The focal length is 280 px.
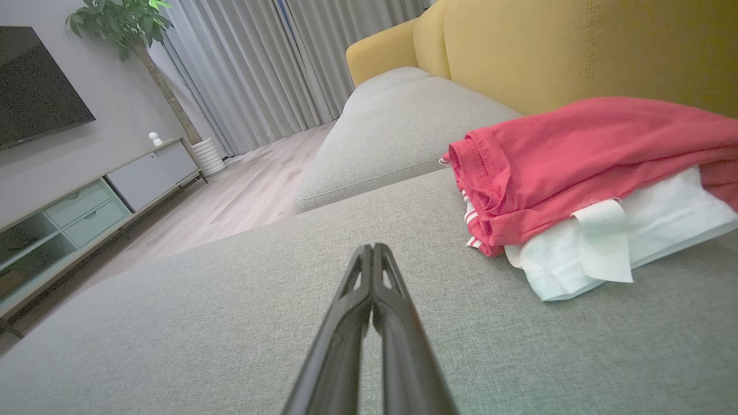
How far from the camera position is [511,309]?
0.179m

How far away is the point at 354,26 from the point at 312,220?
3454mm

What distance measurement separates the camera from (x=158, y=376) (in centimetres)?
23.1

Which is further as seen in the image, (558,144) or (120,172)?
(120,172)

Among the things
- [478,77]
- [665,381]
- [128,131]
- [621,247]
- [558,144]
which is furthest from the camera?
[128,131]

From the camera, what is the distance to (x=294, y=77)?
333.9cm

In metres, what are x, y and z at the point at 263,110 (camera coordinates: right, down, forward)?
(-1.328, -1.499, 3.544)

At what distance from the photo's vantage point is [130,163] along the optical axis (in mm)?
2112

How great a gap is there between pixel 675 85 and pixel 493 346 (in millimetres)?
568

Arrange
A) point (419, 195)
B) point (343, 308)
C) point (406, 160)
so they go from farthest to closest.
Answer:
point (406, 160) → point (419, 195) → point (343, 308)

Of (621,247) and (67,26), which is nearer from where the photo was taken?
(621,247)

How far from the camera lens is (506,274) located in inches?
7.94

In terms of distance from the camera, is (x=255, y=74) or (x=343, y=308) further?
(x=255, y=74)

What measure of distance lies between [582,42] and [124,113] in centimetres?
341.7

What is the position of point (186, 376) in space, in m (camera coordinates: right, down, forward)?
(-0.145, 0.116, 0.221)

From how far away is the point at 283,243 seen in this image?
35.6cm

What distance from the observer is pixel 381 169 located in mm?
583

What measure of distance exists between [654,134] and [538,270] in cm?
13.2

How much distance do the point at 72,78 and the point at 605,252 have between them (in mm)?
3429

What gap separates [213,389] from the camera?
0.202 metres

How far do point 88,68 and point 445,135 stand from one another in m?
3.284

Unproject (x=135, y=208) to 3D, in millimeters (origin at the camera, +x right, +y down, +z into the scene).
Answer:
(-1748, -165, 2080)

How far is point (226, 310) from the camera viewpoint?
0.271m
